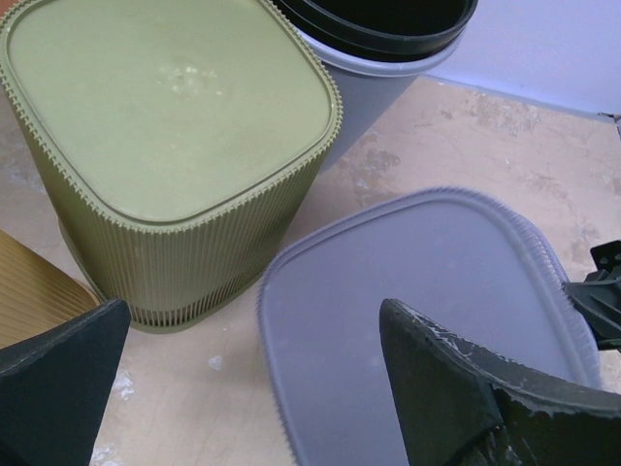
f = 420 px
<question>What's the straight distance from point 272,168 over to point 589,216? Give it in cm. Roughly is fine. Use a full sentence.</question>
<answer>The distance of point 272,168 from point 589,216 is about 74cm.</answer>
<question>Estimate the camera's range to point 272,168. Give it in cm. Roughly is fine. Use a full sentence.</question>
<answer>The camera depth at point 272,168 is 27cm.</answer>
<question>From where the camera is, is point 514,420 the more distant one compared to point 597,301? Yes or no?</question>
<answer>No</answer>
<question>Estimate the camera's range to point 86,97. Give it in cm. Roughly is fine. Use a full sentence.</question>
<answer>Point 86,97 appears at a camera distance of 25cm.</answer>
